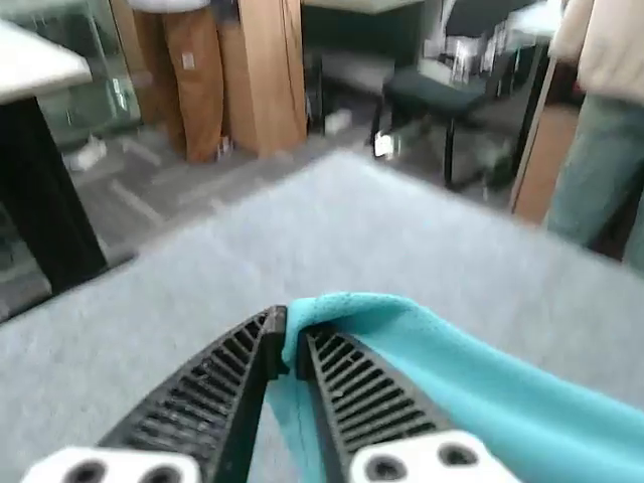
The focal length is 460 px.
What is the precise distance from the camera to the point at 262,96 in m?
2.121

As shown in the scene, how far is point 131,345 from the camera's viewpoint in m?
0.457

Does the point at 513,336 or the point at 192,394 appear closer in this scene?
the point at 192,394

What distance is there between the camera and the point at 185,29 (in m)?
1.883

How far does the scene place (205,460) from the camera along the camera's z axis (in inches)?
2.99

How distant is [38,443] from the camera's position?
1.270 ft

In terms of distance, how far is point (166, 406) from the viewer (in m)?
0.088

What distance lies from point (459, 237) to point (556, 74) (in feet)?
2.638

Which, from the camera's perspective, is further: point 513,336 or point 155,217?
point 155,217

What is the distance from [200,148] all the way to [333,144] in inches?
25.77

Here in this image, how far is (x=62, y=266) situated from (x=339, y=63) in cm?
168.8

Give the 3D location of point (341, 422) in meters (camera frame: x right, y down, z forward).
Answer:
(0.006, 0.035, 0.087)

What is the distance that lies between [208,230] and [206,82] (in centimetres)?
164.5

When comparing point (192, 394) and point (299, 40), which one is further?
point (299, 40)

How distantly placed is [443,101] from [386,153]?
437mm

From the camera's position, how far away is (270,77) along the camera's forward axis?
6.898 feet

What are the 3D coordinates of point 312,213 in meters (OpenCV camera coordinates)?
(0.002, -0.032, 0.603)

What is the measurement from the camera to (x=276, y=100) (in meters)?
2.185

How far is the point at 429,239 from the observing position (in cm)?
55.8

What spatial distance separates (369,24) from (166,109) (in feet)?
3.405

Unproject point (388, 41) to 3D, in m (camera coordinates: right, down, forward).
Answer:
(0.360, -0.903, 2.116)

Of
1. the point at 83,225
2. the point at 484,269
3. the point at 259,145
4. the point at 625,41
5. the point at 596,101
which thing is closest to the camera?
the point at 484,269

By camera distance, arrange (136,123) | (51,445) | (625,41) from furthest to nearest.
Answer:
(136,123), (625,41), (51,445)
